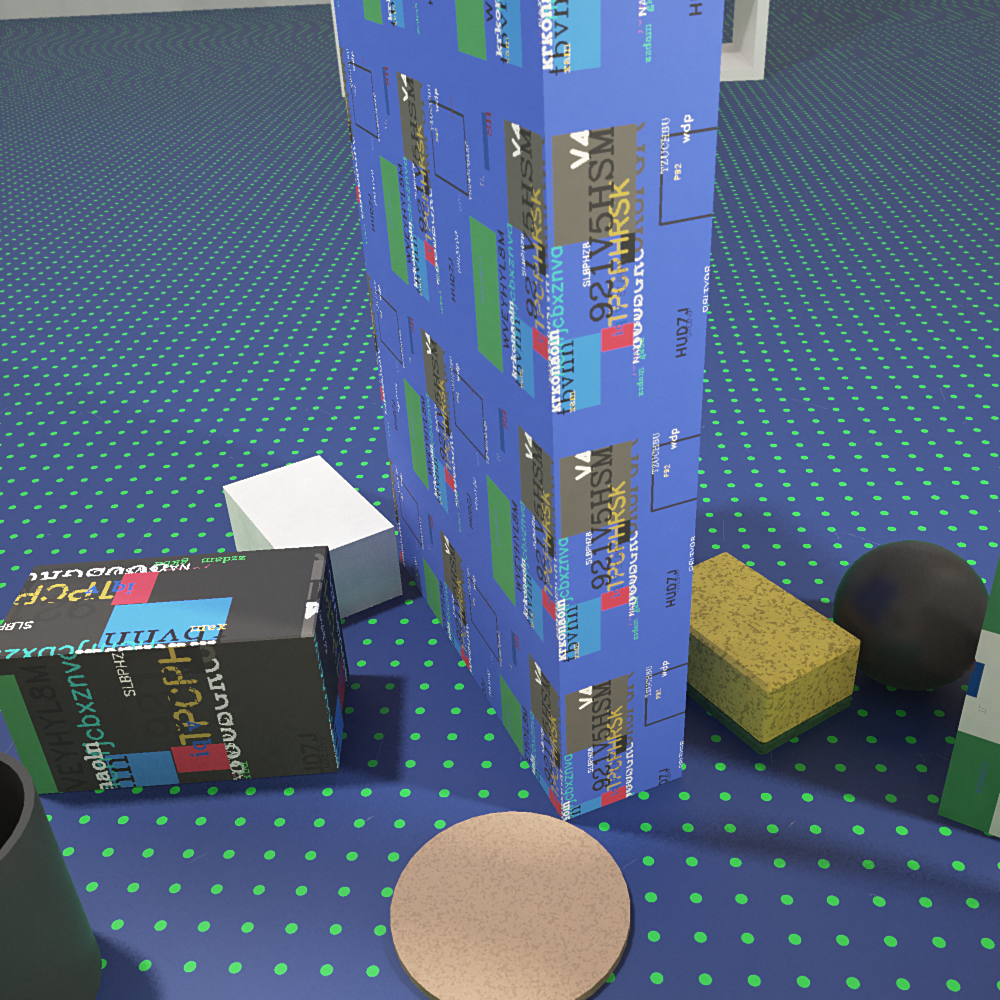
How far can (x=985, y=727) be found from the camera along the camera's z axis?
385 mm

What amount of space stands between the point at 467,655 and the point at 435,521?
6.6 cm

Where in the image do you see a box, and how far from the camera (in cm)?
[175, 670], 41.8 cm

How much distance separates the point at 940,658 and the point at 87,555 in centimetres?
45.6

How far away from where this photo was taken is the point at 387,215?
44.2 cm

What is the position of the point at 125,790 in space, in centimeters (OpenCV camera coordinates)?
(-16.0, 12.4, 45.0)

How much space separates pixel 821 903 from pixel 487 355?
0.765 feet

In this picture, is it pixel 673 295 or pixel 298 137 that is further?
pixel 298 137

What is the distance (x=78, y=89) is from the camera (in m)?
1.972

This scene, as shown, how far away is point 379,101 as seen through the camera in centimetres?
41.4

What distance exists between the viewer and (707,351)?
0.809 metres

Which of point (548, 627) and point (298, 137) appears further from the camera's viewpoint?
point (298, 137)

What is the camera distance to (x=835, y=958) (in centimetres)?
36.6

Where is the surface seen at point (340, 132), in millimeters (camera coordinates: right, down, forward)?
(-233, -537, 1539)

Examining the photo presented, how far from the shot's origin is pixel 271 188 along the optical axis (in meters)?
1.288

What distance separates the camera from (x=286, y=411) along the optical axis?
75.6cm

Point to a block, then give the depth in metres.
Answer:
[319, 519], 0.546 metres

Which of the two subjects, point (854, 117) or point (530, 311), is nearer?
point (530, 311)

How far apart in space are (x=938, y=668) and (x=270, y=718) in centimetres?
28.1
